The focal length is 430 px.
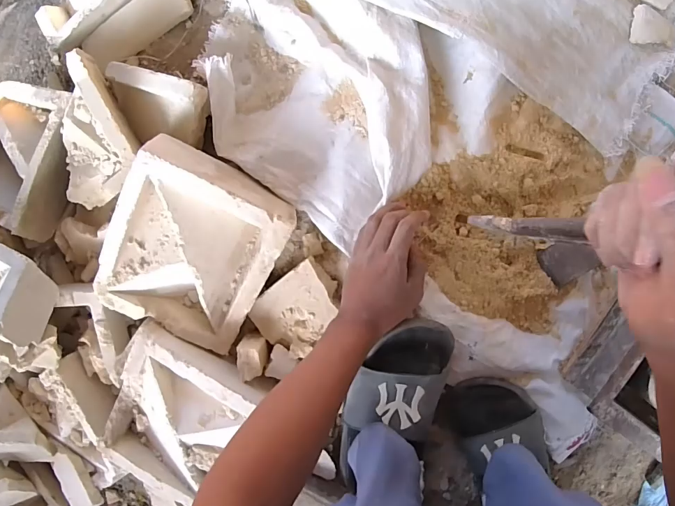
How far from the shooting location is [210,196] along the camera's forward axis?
17.93 inches

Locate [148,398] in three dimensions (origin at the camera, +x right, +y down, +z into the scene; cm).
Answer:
(-25.4, 17.8, 50.0)

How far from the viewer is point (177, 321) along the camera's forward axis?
20.25 inches

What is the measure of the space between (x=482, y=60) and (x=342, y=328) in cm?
36.4

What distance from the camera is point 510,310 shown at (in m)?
0.507

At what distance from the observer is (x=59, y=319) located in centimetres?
62.8

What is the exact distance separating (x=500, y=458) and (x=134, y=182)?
0.524 metres

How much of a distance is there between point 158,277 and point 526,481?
46.6cm

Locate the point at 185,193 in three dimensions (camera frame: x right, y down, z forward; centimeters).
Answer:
(-16.7, -6.7, 44.8)

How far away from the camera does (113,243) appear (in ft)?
1.479

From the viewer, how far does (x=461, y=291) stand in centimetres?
50.6

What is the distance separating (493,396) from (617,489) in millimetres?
310

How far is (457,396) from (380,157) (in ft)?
1.022

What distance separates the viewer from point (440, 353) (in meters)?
0.505

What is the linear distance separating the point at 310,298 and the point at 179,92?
0.310m

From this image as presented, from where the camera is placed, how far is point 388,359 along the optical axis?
49.1 centimetres

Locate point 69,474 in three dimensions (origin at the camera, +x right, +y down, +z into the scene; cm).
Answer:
(-43.6, 31.4, 50.7)

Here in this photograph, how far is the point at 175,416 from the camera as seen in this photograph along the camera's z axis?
490 mm
